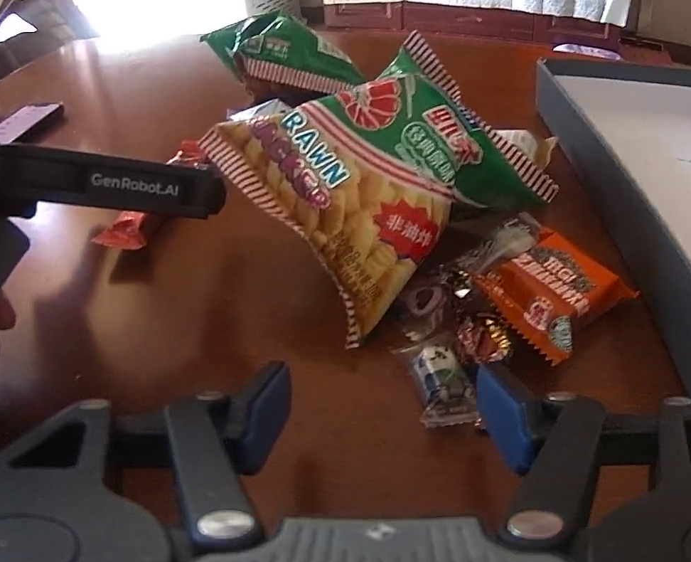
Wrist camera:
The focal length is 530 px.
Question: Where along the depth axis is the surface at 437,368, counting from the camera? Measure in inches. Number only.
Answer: 7.7

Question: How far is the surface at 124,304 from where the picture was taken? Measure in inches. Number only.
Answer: 9.9

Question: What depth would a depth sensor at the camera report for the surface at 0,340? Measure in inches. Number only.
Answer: 9.3

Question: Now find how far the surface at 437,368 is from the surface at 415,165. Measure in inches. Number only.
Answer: 3.2

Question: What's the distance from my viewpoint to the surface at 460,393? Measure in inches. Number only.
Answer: 7.5

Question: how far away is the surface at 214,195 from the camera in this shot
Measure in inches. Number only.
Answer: 8.4

